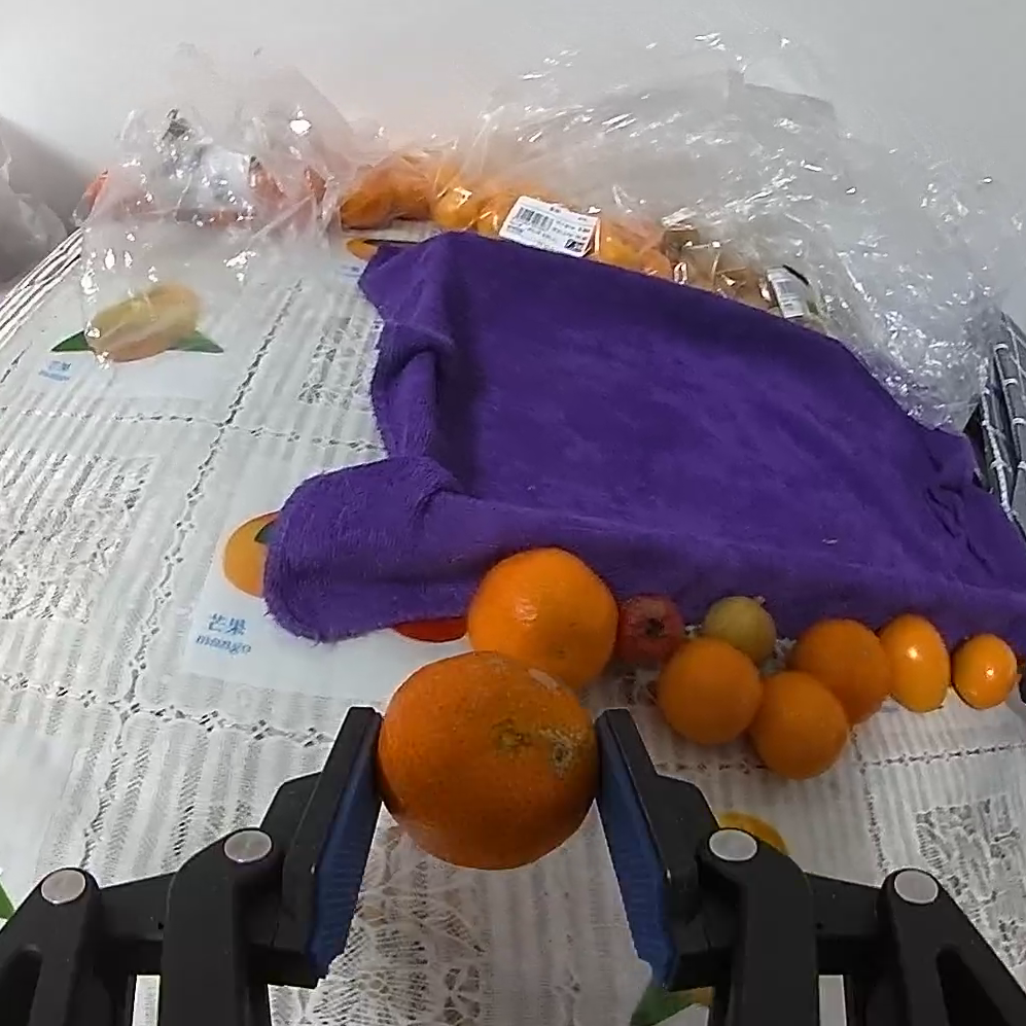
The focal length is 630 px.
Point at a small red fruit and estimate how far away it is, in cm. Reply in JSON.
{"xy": [648, 631], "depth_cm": 18.4}
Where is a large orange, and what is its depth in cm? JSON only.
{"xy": [489, 763], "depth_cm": 9.7}
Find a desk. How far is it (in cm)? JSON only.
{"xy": [87, 521], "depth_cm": 18.8}
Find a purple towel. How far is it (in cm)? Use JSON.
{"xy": [653, 428], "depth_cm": 28.1}
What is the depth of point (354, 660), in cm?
18.1
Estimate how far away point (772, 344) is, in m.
0.343
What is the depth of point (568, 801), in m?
0.101
